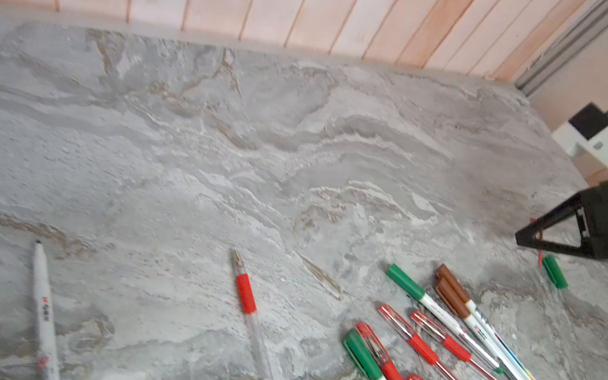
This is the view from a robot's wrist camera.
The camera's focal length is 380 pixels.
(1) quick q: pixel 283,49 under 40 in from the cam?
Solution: yes
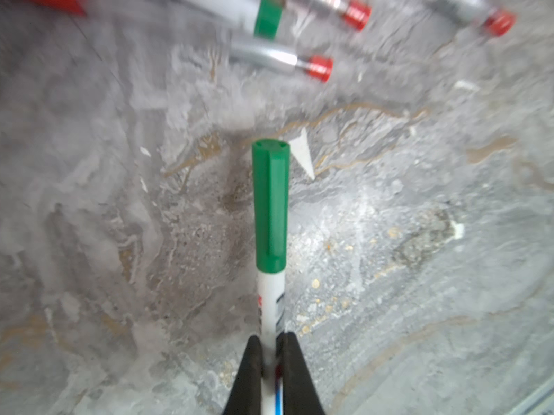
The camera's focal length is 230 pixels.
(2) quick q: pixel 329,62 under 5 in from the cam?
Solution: yes
